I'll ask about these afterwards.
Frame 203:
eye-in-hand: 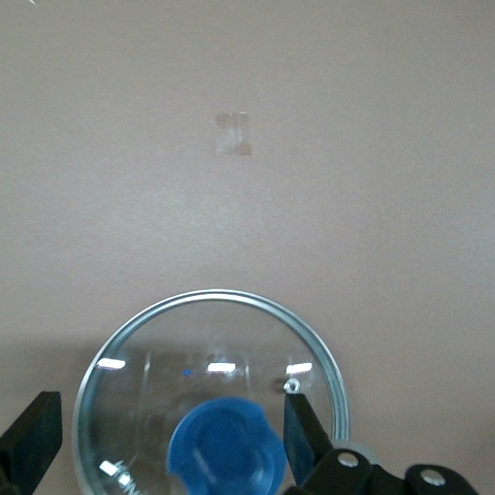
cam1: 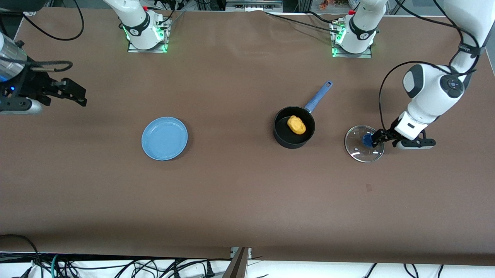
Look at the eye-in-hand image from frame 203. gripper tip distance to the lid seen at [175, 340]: 8.8 centimetres
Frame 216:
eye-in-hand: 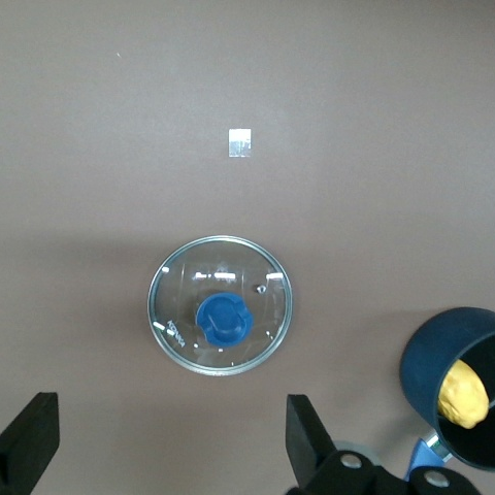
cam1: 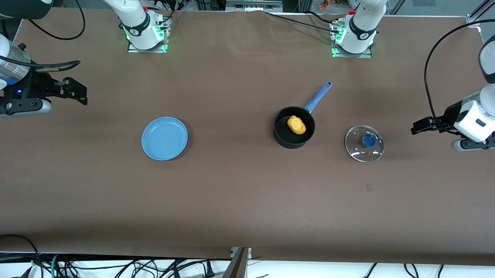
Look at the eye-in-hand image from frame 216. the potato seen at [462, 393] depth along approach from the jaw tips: 28.1 centimetres
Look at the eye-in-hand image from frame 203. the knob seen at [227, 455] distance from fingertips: 5.8 centimetres
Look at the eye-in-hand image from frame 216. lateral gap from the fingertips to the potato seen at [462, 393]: right: 31.2 centimetres
